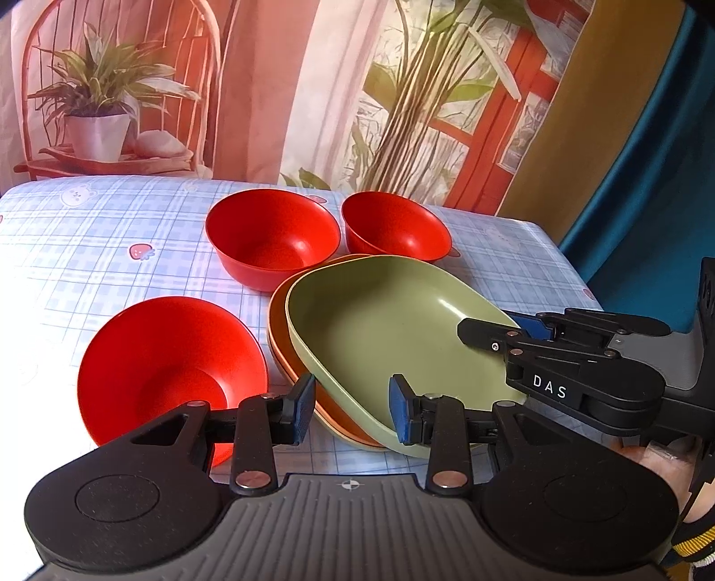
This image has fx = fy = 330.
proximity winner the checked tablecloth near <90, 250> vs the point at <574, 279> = checked tablecloth near <90, 250>
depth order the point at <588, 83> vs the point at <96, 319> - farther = point at <588, 83>
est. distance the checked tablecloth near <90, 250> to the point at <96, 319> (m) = 0.088
